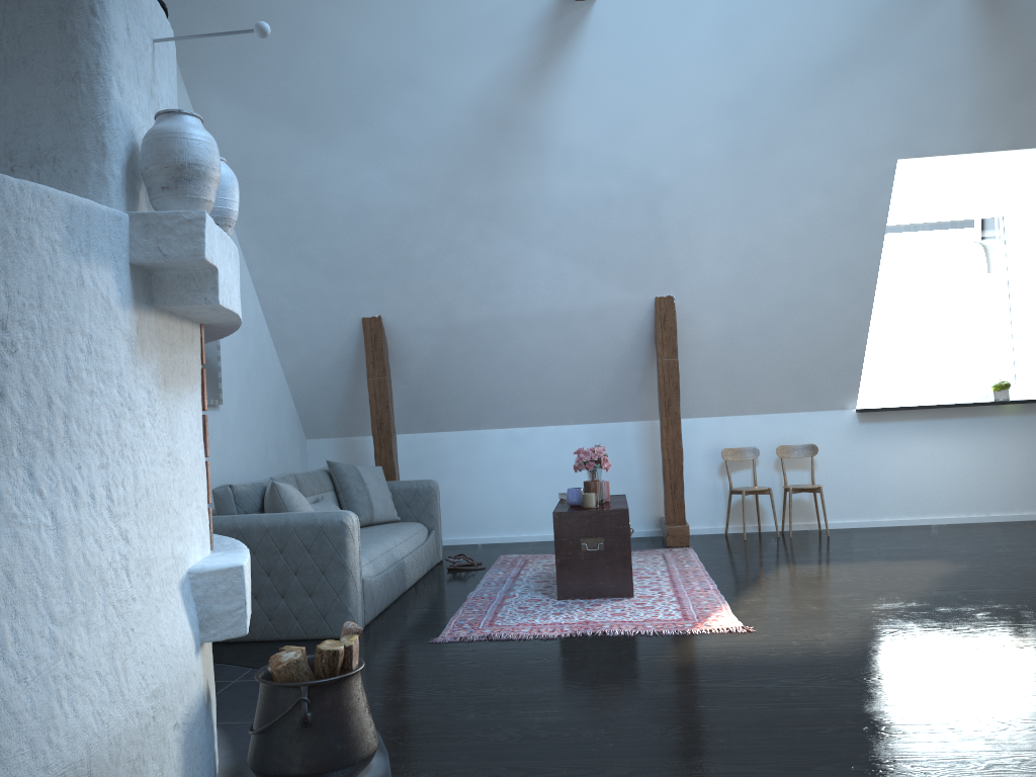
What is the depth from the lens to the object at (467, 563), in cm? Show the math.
Edges: (447, 568), (484, 566)
Actual size across the line of sight: about 25.8 cm
Size in pixels = sqrt((484 - 447)^2 + (568 - 566)^2) = 37 px
Focal length: about 900 px
Depth = focal length * actual size / size in pixels = 900 * 25.8 / 37 = 627.6 cm
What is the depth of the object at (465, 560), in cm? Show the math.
Edges: (450, 564), (481, 563)
Actual size across the line of sight: about 22.8 cm
Size in pixels = sqrt((481 - 450)^2 + (564 - 563)^2) = 31 px
Depth = focal length * actual size / size in pixels = 900 * 22.8 / 31 = 661.9 cm
